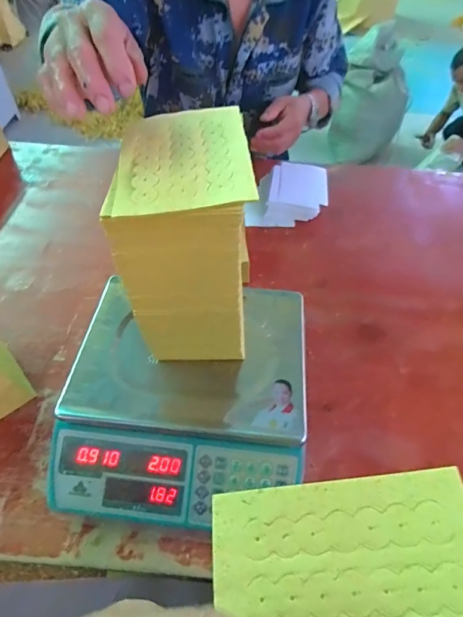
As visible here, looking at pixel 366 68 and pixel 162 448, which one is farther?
pixel 366 68

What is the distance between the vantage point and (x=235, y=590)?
227 mm

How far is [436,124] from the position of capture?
2372 millimetres

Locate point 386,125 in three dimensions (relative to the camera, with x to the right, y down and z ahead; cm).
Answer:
(101.5, -119.9, 241.3)

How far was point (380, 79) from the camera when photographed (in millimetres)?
2187

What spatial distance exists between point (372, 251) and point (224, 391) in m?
0.469

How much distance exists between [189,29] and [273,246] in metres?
0.439

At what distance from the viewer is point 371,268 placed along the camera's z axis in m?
0.718

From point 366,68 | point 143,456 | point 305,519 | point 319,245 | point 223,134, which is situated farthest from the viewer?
point 366,68

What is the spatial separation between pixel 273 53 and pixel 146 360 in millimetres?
703

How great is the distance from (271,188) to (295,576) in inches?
29.13

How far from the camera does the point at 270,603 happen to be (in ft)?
0.721

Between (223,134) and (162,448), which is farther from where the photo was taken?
(162,448)

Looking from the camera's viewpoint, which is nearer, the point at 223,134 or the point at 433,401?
the point at 223,134

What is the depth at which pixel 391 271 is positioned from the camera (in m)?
0.709

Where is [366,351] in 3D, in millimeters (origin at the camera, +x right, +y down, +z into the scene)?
(224, 72, 614)

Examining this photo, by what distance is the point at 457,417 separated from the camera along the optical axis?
21.29 inches

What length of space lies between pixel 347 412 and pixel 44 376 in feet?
1.520

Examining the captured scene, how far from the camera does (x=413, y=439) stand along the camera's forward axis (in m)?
0.518

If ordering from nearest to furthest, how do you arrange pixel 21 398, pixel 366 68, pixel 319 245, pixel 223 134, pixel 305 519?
pixel 305 519 → pixel 223 134 → pixel 21 398 → pixel 319 245 → pixel 366 68

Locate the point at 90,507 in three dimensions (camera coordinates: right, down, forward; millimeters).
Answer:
(-163, 231, 427)

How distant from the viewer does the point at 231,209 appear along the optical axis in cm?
29.5

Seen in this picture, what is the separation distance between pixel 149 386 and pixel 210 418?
8.5 cm
